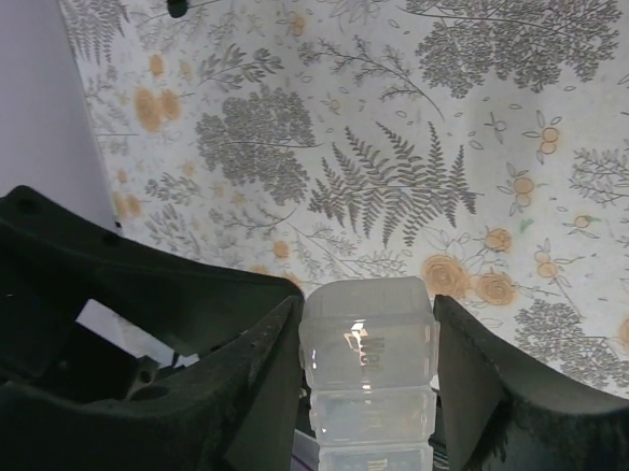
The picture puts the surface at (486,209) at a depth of 31.4 cm.
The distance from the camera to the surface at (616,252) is 26.8 cm.
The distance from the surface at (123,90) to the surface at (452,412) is 53.0 cm.
